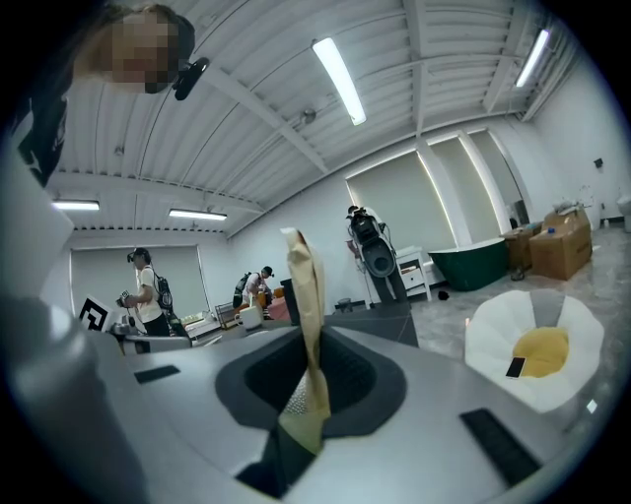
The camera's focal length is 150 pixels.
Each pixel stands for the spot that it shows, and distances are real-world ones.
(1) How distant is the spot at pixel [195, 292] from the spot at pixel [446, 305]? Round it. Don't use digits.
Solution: Eighteen feet.
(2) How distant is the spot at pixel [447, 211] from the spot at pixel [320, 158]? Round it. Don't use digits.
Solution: Eight feet.
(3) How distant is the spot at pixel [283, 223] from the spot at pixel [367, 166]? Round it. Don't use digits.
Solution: Seven feet.
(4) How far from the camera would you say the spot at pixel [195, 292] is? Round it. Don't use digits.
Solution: Eleven feet.
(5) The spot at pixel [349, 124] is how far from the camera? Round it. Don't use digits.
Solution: Six feet.
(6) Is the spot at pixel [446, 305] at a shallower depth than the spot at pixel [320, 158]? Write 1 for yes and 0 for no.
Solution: 1
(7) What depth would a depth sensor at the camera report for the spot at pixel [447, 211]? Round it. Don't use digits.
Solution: Seven feet.
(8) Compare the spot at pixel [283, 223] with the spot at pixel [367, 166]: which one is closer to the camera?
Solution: The spot at pixel [367, 166].
